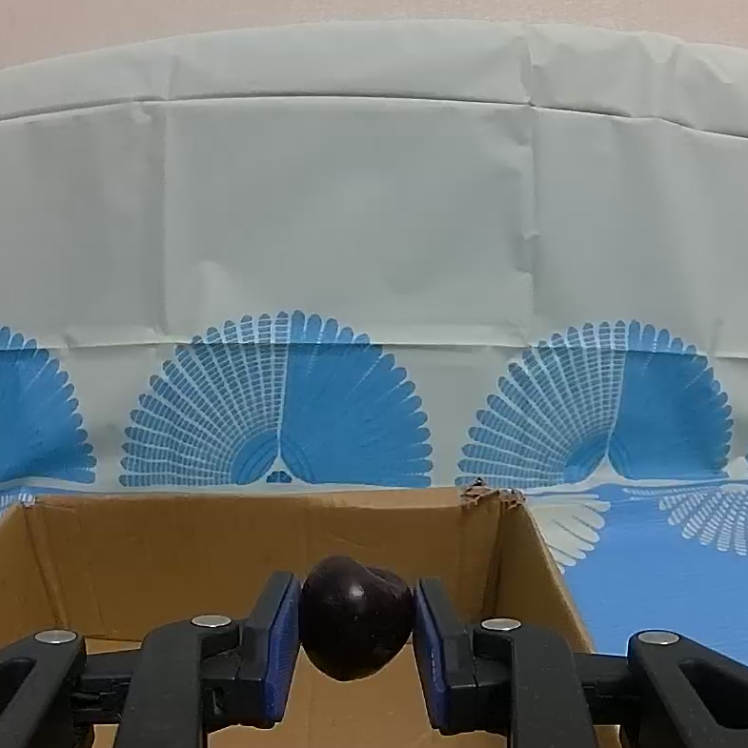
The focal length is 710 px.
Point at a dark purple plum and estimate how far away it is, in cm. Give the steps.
Location: (356, 627)
Edge pixels: (334, 678), (371, 567)
Span in the image = √((371 - 334)² + (678 - 567)²) = 117 px
Actual span ≈ 2.2 cm
Distance from the camera = focal length × actual span / span in the image = 710 × 2.2 / 117 = 13.4 cm
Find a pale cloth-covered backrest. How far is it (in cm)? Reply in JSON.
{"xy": [366, 215], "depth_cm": 60.2}
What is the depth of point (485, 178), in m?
0.600
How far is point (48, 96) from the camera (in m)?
0.573
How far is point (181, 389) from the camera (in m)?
0.614
